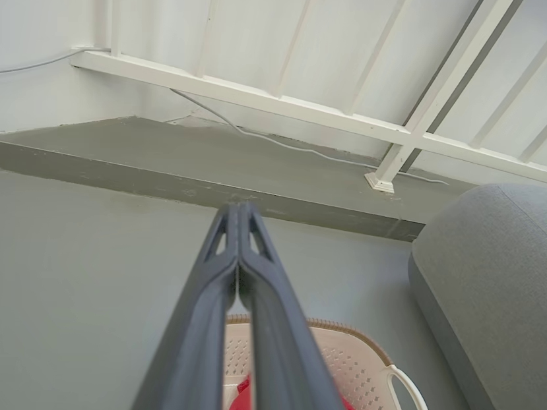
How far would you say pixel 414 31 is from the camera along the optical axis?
0.962 m

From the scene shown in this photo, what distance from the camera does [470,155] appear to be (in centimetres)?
94.8

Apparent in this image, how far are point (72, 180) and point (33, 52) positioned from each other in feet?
0.898

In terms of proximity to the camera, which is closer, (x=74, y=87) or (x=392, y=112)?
(x=74, y=87)

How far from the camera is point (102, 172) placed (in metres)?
0.669

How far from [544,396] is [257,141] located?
78.9 centimetres

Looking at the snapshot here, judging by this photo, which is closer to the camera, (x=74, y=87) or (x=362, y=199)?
(x=74, y=87)

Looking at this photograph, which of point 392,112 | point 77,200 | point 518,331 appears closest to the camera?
point 518,331

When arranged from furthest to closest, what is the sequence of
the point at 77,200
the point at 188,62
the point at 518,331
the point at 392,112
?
the point at 392,112, the point at 188,62, the point at 77,200, the point at 518,331

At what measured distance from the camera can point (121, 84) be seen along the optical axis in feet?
2.500

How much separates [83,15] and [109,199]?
0.389 m

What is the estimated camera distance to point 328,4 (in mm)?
874

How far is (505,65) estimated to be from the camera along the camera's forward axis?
3.192ft

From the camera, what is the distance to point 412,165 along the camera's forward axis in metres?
1.193

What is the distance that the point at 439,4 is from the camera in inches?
36.22

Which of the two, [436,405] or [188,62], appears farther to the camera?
[188,62]

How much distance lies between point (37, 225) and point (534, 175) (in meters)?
1.308

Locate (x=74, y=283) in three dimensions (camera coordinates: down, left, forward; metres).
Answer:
(0.137, 0.341, 0.509)

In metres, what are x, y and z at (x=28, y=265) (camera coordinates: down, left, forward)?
(0.108, 0.422, 0.499)

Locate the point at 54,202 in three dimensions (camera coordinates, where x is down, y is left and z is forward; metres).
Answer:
(-0.004, 0.460, 0.615)

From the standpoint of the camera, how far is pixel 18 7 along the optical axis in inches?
19.24

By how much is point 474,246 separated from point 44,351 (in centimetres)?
70.7

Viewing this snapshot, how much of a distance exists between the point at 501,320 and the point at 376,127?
50.5cm
